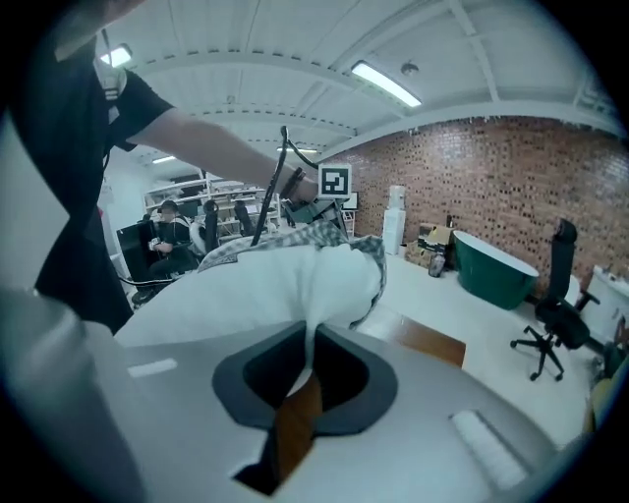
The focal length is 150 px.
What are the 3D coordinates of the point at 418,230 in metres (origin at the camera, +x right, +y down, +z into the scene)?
(1.870, -0.317, 2.367)

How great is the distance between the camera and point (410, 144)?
2.106 m

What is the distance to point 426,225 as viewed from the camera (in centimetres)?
195.9

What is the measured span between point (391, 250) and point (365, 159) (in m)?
2.188

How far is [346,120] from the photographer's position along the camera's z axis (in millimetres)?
2771

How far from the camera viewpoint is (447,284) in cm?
156.4

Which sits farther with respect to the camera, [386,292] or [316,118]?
[316,118]

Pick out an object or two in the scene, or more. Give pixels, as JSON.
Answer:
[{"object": "white pillow", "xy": [266, 296]}]

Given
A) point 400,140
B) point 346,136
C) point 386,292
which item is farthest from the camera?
point 346,136

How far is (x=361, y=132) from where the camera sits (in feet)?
9.897

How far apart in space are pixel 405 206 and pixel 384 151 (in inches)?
48.92

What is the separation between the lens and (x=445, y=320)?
3.455 feet

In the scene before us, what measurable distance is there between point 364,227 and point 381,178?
121.7 centimetres

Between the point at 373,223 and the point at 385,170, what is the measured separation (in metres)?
1.182

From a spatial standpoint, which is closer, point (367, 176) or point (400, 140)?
point (400, 140)

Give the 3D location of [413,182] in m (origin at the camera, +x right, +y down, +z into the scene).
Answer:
(1.776, -1.179, 2.268)

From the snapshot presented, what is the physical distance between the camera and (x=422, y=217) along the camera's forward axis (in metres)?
2.258

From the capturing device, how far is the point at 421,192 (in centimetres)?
218.1
